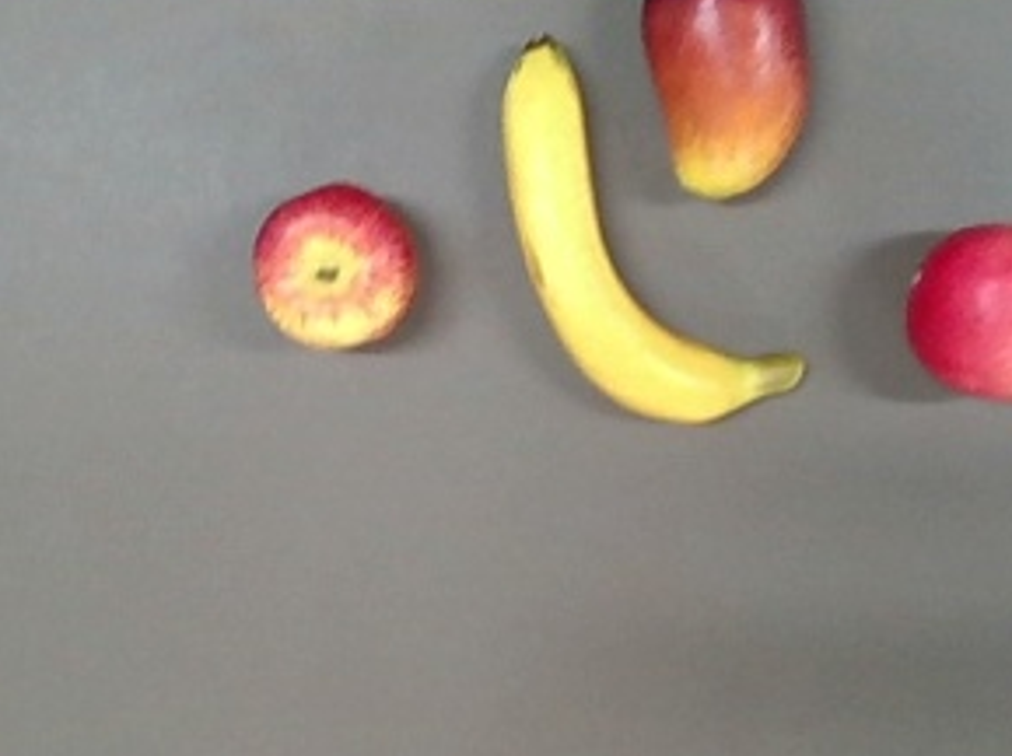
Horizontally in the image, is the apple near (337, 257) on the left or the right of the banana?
Left.
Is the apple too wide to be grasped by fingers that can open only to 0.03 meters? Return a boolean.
True
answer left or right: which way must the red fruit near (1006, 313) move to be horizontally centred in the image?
Left.
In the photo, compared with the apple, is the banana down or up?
Down.
